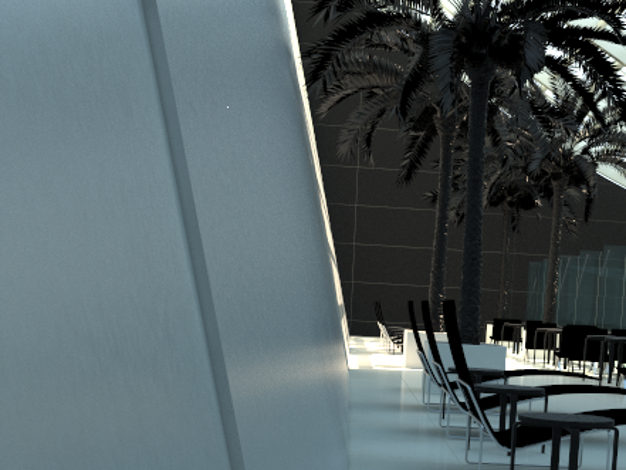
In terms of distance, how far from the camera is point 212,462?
1674mm

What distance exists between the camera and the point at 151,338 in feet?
4.53

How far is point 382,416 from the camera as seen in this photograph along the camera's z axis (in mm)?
12064

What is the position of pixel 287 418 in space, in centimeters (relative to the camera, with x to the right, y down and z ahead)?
(-7, 45, 305)

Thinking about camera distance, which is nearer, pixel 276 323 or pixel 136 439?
pixel 136 439

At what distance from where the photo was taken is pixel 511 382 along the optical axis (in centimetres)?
1889

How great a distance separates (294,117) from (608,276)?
665 inches

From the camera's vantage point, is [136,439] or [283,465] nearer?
[136,439]

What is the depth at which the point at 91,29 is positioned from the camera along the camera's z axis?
4.63 ft

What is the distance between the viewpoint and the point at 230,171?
2722 millimetres

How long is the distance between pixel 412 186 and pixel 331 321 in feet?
97.1

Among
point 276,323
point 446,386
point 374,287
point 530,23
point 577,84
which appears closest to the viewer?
point 276,323

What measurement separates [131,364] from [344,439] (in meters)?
7.32

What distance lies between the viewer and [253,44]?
5166 millimetres

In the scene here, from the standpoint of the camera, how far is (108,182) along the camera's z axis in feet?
4.33

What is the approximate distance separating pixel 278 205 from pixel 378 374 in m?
14.8

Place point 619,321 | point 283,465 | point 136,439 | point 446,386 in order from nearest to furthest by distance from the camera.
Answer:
point 136,439 → point 283,465 → point 446,386 → point 619,321

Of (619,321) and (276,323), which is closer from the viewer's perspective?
(276,323)

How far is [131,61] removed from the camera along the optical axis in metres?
1.67

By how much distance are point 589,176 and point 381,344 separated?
7.11 m

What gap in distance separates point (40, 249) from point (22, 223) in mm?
43

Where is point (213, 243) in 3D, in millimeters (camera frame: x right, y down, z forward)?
(-159, 17, 2062)

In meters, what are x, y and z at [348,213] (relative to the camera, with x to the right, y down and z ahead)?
(1.17, -0.65, 41.01)
